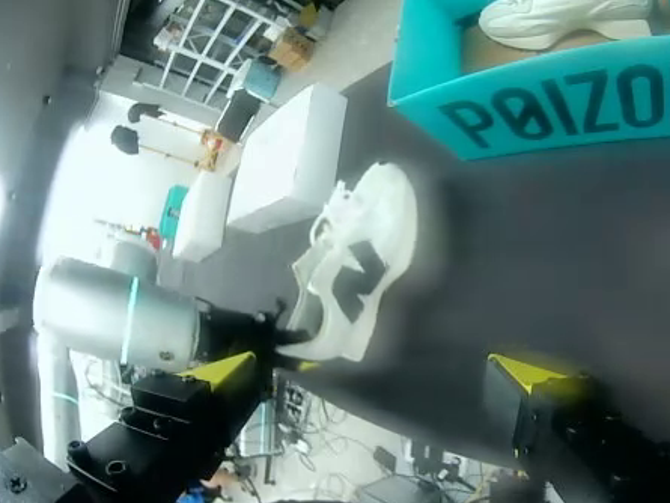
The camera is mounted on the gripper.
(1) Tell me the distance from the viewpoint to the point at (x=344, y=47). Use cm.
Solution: approx. 242.3 centimeters
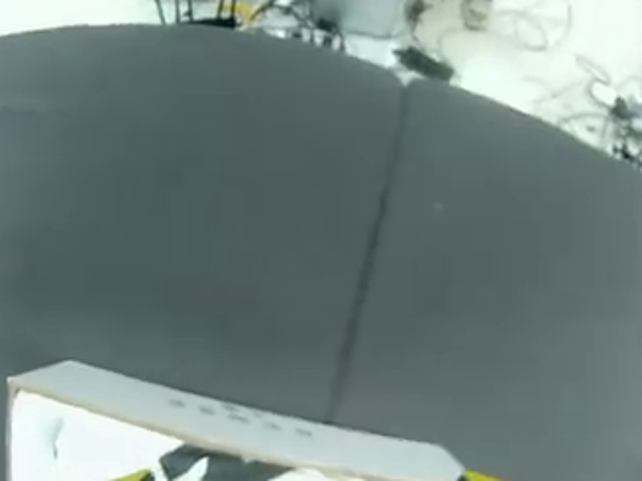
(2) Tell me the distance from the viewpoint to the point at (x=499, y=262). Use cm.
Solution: approx. 37.1 centimeters
